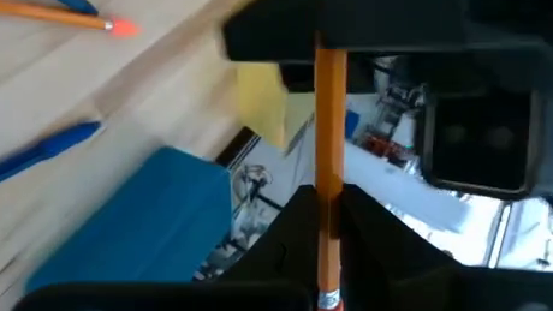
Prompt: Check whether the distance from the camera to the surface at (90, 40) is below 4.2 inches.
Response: No.

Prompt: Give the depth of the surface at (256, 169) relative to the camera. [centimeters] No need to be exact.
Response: 352 centimeters.

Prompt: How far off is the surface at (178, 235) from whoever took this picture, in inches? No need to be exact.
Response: 17 inches.

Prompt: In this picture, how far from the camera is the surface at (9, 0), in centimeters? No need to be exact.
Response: 17 centimeters.

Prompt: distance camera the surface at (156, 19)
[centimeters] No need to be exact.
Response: 27 centimeters.

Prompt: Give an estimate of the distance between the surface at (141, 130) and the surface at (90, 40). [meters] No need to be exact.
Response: 0.11 meters.

